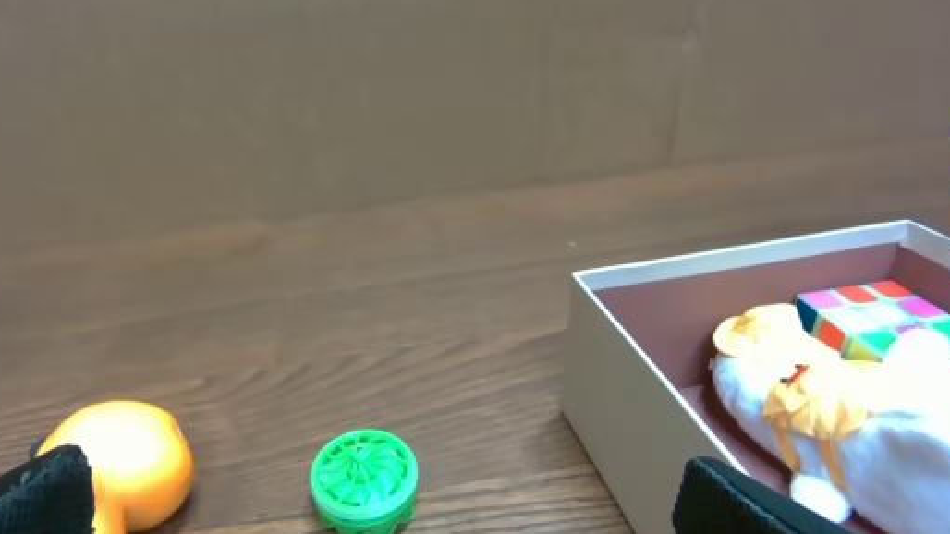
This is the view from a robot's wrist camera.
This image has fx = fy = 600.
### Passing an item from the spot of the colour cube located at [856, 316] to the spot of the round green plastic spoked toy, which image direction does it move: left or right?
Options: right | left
left

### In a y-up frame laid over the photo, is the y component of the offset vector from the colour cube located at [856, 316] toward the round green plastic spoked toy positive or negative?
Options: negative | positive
negative

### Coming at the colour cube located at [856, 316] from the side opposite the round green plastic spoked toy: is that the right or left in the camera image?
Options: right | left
right

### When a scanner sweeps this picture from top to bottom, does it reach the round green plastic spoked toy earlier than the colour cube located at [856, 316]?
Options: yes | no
no

